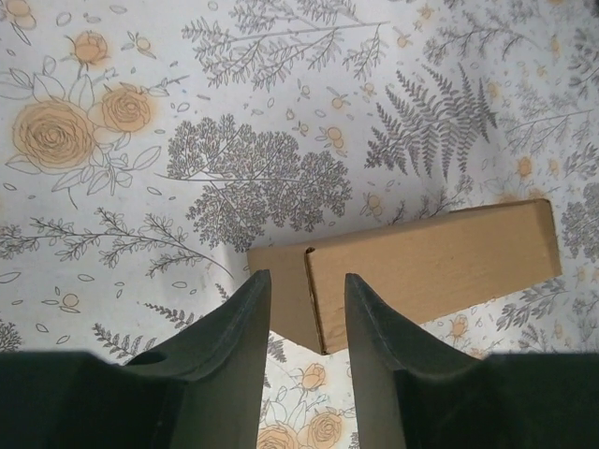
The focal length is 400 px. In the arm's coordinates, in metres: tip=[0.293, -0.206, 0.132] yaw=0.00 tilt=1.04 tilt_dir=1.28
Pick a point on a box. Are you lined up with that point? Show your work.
Box: at (444, 262)
Going straight down, the gripper lands at: (227, 275)
Gap right in the picture ≈ 0.096 m
Gap up in the picture ≈ 0.007 m
Picture right, in the arm's axes = (cos(yaw), sin(yaw)) = (cos(0.00), sin(0.00)) = (1.000, 0.000)
Picture up, in the arm's axes = (-sin(yaw), cos(yaw)) = (0.000, 1.000)
Move = gap right * picture right + gap up * picture up = 0.096 * (1.000, 0.000) + 0.007 * (0.000, 1.000) = (0.096, 0.007) m
Target = tip + move = (0.293, -0.206) + (0.096, 0.007) = (0.389, -0.199) m
Distance to move = sqrt(0.096^2 + 0.007^2) = 0.096 m
Lined up (within 0.02 m)? 0.096 >= 0.02, so no
